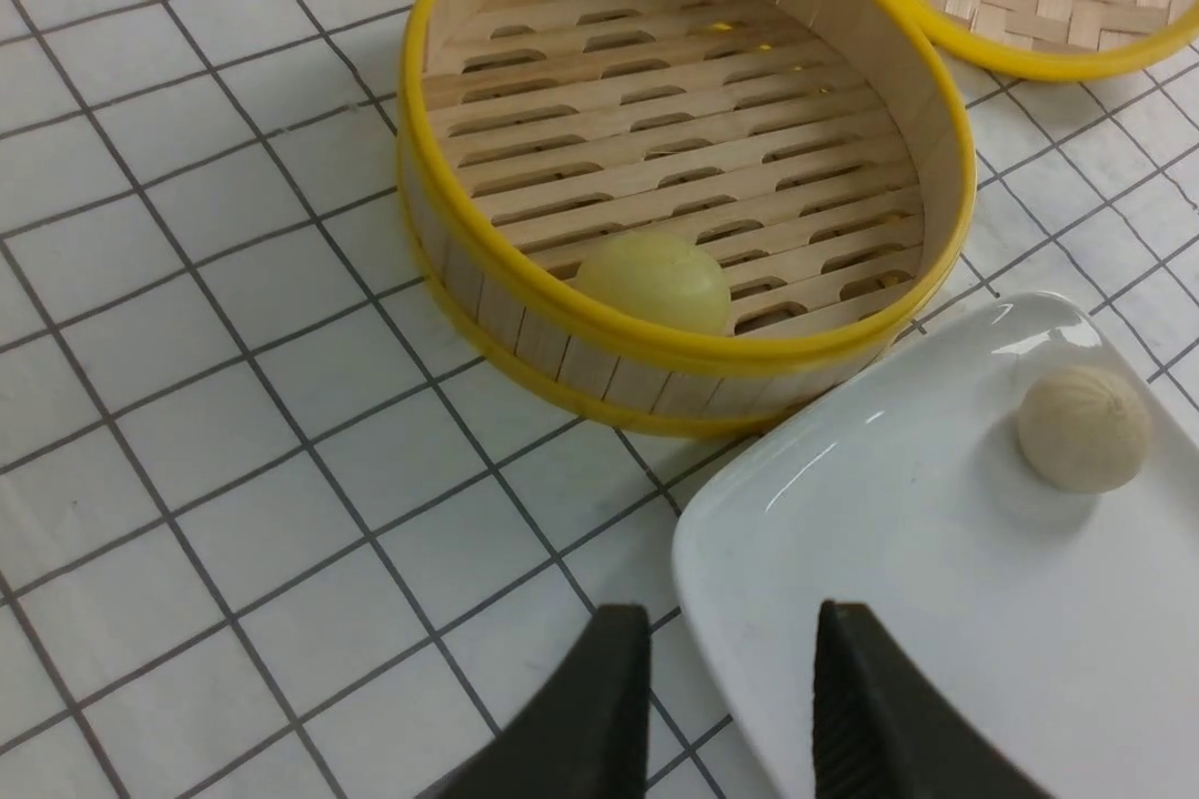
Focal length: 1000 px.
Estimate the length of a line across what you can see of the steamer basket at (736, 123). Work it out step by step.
True size ≈ 20.6 cm
Opposite edges: (407, 218), (968, 218)
Size in the image = 968 − 407 = 561 px
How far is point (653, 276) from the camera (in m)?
0.331
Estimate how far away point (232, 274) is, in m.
0.361
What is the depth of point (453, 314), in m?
0.370
